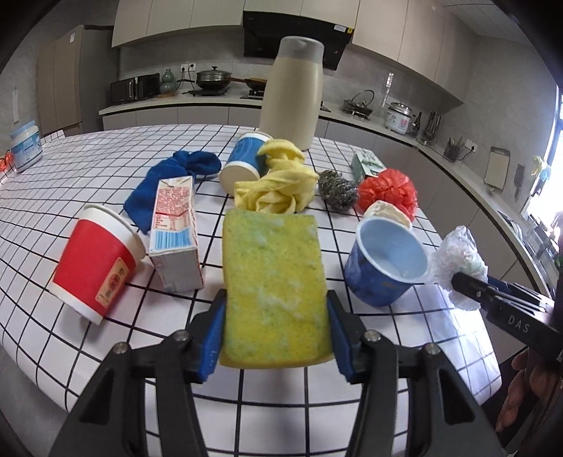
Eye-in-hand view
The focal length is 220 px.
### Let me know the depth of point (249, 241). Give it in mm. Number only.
130

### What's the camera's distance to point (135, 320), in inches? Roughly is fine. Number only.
5

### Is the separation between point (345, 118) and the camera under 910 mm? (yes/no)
No

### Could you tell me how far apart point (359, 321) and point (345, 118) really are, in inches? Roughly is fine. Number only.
68

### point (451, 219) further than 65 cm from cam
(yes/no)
Yes

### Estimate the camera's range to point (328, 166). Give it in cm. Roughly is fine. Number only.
41

